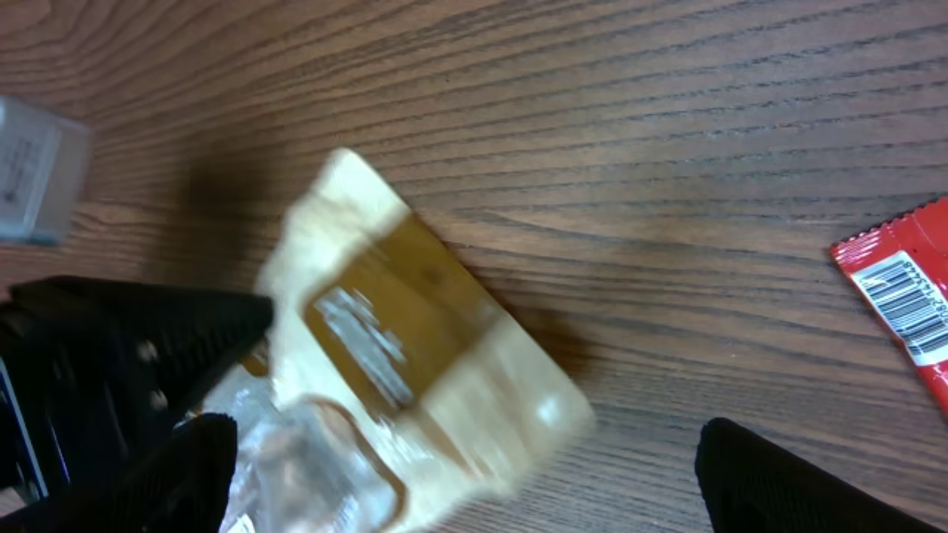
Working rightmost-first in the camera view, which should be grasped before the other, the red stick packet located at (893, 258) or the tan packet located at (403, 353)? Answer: the red stick packet
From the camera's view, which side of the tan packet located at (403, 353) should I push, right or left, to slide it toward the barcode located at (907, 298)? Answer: left
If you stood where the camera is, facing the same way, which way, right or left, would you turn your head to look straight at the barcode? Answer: right
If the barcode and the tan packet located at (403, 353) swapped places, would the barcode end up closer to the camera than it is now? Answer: no
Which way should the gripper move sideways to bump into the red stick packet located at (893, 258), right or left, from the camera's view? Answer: right
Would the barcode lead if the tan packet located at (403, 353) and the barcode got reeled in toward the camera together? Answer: yes
